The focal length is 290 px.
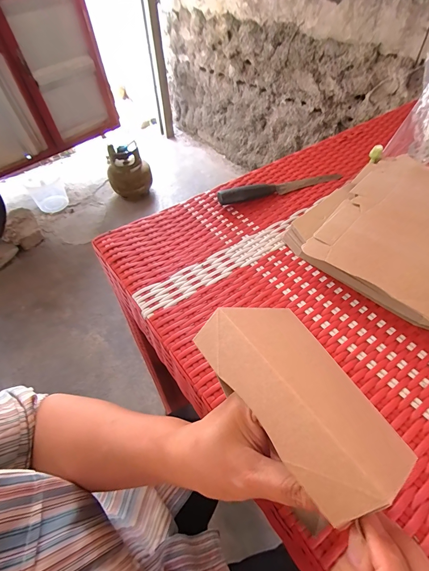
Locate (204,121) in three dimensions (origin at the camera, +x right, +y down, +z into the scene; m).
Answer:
(-0.071, -1.210, 2.150)

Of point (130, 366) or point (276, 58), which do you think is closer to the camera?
point (130, 366)

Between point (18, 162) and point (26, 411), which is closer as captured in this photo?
point (26, 411)

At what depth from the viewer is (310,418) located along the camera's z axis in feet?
0.513

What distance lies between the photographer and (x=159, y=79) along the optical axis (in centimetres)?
229.2

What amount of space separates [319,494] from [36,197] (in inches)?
79.35

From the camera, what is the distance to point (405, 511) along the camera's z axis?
24.2 centimetres

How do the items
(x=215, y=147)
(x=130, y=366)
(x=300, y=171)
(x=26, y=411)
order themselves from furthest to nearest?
(x=215, y=147) → (x=130, y=366) → (x=300, y=171) → (x=26, y=411)

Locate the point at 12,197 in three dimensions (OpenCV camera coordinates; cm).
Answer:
(-118.7, -51.8, 171.2)

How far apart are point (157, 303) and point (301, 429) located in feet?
0.849

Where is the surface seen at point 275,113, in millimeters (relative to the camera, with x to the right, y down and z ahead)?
(347, -971, 1649)

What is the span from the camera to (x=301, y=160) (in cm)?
60.7

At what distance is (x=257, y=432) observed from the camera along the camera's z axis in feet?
0.593

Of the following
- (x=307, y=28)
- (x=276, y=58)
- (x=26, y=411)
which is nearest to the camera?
(x=26, y=411)

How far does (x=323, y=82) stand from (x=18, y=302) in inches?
67.32

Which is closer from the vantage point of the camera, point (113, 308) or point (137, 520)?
point (137, 520)

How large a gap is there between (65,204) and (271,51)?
1.410m

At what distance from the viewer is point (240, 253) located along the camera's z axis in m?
0.441

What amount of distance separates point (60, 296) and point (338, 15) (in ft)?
5.464

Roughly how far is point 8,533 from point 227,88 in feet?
7.178

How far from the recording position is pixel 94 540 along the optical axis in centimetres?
24.2

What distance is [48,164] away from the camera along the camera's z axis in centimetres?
196.3

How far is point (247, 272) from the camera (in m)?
0.416
